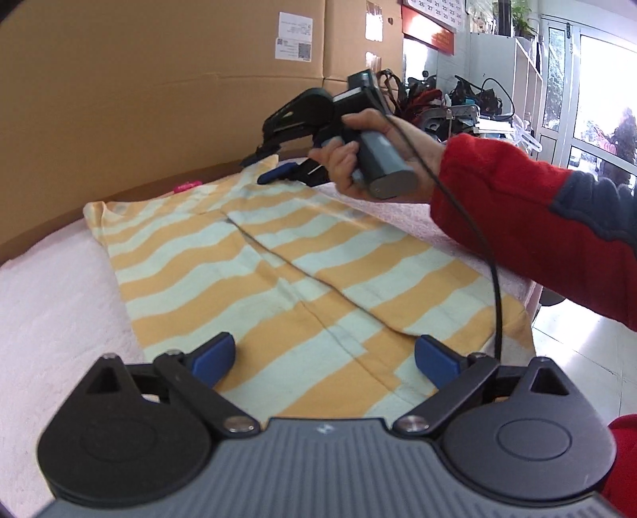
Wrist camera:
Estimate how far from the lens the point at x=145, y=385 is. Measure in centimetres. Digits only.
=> 7.6
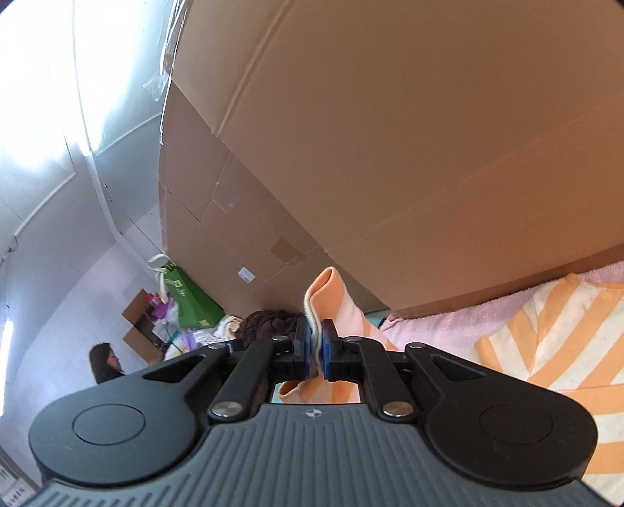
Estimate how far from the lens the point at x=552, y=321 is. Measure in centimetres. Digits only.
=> 20.8
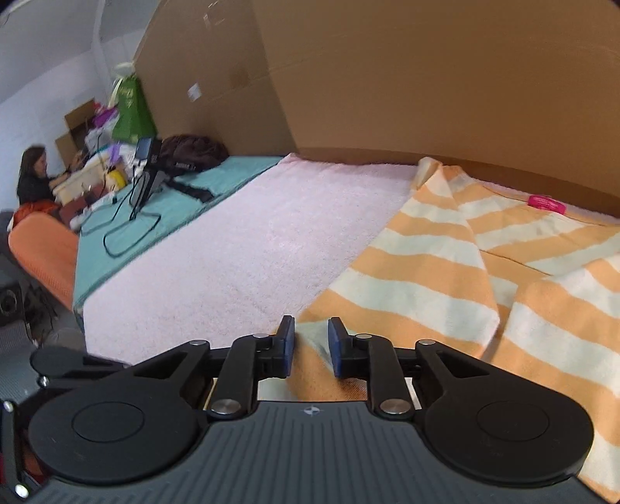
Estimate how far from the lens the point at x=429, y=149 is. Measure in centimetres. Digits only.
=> 32.1
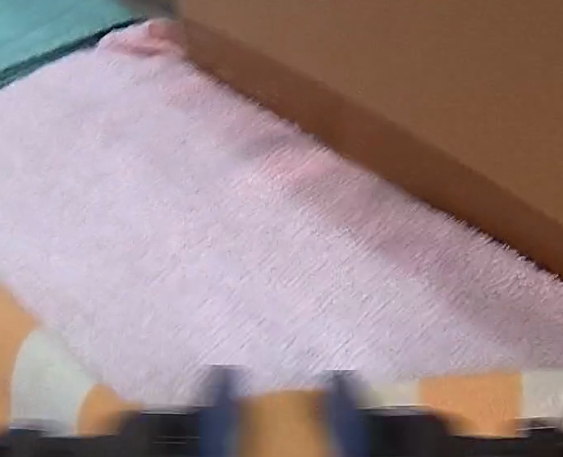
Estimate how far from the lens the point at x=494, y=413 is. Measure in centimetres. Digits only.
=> 12.7
